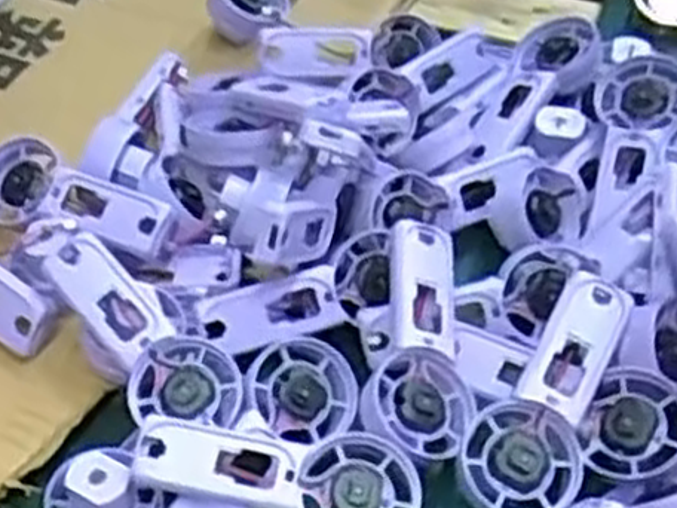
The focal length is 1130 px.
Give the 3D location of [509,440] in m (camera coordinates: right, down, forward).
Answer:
(0.058, 0.063, 0.390)

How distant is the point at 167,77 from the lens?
0.519m

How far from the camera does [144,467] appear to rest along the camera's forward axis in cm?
36.6

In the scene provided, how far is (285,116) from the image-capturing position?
0.464 meters

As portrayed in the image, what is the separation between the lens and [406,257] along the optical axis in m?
0.431

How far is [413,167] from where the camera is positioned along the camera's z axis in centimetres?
49.1

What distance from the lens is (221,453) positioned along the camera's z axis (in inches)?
14.65

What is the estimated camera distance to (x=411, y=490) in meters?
0.378

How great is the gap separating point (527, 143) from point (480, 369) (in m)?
0.139

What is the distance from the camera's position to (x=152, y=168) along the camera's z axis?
1.525 ft

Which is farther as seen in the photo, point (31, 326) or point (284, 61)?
point (284, 61)

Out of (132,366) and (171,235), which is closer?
(132,366)

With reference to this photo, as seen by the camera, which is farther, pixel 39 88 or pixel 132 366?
pixel 39 88

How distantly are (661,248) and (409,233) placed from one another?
9.2cm

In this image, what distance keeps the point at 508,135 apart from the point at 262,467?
210mm

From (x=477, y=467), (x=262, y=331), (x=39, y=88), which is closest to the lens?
(x=477, y=467)

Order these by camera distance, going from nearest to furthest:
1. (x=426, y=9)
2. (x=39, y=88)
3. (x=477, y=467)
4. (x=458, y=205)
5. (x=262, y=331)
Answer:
1. (x=477, y=467)
2. (x=262, y=331)
3. (x=458, y=205)
4. (x=39, y=88)
5. (x=426, y=9)

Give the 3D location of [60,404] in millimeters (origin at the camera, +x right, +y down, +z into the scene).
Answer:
(-103, 56, 410)

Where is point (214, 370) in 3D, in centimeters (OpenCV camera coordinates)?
(-4.5, 4.2, 40.3)

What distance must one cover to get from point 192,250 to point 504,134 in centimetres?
15.5

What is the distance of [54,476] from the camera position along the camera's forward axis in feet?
1.255

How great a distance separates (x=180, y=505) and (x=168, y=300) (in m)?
0.090

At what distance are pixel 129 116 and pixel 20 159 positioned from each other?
5.2 cm
